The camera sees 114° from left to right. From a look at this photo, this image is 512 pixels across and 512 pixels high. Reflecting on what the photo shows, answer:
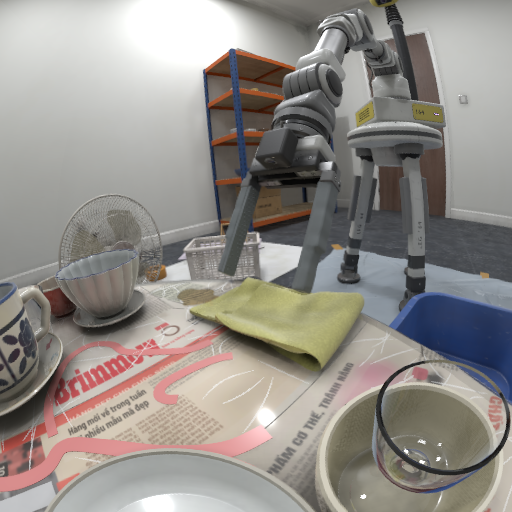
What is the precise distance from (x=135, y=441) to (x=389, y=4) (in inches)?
53.08

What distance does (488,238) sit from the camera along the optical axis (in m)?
1.315

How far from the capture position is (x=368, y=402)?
94 mm

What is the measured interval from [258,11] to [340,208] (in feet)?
8.605

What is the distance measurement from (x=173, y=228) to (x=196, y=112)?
1012 millimetres

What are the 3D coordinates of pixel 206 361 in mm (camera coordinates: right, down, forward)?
(-39, 84, 190)

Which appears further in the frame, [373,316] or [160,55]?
[160,55]

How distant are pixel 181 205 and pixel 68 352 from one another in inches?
75.61

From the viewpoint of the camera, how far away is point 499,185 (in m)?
1.538

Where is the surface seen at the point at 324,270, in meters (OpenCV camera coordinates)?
(0.311, 0.066, 1.136)

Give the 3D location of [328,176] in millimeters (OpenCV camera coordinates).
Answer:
(64, -70, 213)

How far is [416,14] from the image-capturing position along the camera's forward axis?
56.34 inches

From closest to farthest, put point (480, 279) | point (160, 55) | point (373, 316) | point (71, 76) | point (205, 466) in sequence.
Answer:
point (205, 466)
point (373, 316)
point (480, 279)
point (71, 76)
point (160, 55)

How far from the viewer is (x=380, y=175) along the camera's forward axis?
2542 millimetres

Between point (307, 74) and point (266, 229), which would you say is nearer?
point (307, 74)

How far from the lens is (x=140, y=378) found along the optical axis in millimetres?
171

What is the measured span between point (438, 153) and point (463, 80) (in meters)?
0.838

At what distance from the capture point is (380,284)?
929 millimetres

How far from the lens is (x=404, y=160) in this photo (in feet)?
2.127

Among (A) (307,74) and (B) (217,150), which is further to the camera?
(B) (217,150)

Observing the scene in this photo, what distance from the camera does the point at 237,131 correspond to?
5.638 feet

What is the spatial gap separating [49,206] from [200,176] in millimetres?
1237

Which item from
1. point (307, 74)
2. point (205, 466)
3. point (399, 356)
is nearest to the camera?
point (205, 466)
